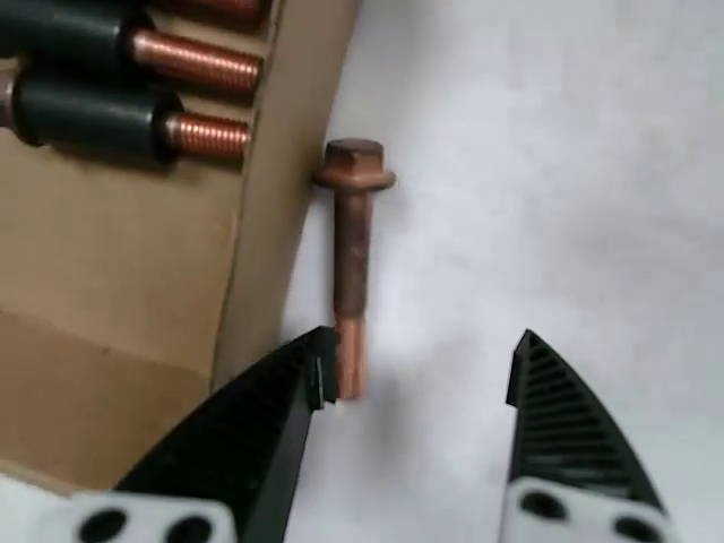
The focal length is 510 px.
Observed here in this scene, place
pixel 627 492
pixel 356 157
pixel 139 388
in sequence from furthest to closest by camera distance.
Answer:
pixel 139 388, pixel 356 157, pixel 627 492

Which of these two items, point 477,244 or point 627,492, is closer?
point 627,492

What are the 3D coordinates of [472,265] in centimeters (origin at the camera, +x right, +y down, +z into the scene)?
(3.2, -0.2, 14.8)

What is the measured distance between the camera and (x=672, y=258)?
0.448 ft

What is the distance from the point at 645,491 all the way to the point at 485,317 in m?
0.07

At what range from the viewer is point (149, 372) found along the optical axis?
16.7 centimetres

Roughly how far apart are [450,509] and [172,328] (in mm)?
112

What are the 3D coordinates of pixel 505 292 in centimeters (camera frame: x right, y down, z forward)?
(4.2, 0.6, 14.8)

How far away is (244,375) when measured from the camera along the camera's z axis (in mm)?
112

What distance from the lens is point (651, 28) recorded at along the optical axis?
0.402 ft

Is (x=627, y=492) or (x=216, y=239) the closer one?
(x=627, y=492)

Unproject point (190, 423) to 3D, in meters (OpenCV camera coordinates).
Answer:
(-0.032, 0.029, 0.097)

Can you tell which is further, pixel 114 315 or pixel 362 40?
pixel 114 315

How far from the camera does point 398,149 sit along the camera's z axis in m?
0.14

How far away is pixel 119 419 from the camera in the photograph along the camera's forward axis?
5.73 inches

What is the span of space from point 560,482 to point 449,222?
0.08 meters

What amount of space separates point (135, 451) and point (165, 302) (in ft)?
0.17

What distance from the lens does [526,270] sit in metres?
0.15

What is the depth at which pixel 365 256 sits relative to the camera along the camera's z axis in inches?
5.55

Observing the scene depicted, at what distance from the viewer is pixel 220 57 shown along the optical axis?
0.13 meters

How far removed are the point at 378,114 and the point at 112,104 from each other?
6.9 cm

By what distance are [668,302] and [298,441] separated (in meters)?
0.11

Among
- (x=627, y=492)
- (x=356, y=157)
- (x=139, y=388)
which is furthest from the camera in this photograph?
(x=139, y=388)
